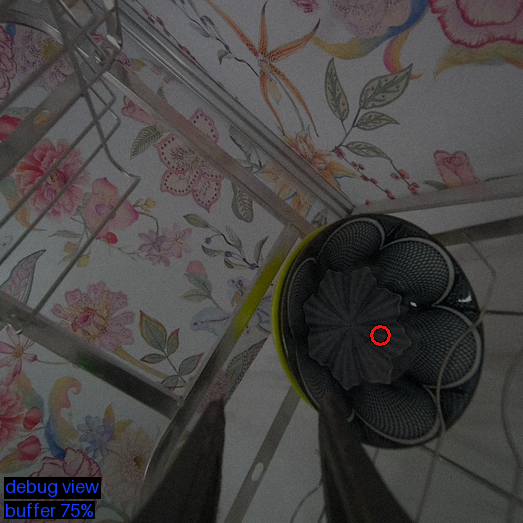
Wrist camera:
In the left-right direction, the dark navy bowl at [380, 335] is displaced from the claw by 0.079 m right.
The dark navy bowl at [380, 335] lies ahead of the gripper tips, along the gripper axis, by 0.089 m.
